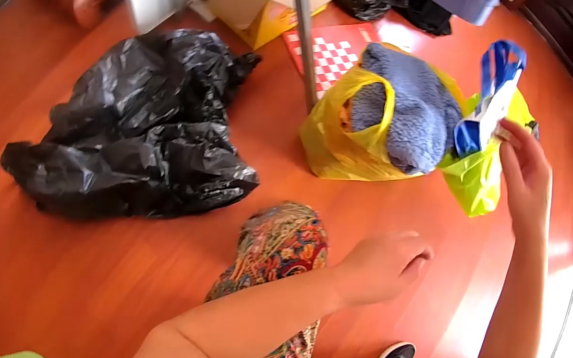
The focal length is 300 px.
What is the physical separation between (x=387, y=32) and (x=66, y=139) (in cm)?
120.8

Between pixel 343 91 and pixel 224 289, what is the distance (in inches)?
16.92

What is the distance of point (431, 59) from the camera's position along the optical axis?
111.4 centimetres

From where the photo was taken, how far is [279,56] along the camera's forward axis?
908mm

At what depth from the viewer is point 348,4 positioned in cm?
100.0

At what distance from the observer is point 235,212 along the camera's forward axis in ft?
2.658

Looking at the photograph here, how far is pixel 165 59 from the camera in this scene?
0.670 metres

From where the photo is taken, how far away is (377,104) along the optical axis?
553 millimetres

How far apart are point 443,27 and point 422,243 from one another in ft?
4.400

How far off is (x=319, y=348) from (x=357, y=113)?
617mm

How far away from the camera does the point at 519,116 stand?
2.100 ft

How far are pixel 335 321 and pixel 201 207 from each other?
465 mm

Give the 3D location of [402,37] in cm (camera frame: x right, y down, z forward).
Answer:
(49.0, -57.5, 106.0)

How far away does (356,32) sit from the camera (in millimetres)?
1028

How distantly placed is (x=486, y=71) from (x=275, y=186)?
614 millimetres

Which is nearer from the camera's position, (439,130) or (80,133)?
(439,130)

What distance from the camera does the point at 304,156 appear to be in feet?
2.739

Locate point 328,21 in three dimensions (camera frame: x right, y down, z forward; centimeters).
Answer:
(16.5, -59.4, 100.4)

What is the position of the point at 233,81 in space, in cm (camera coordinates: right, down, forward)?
(-13.4, -24.6, 71.7)
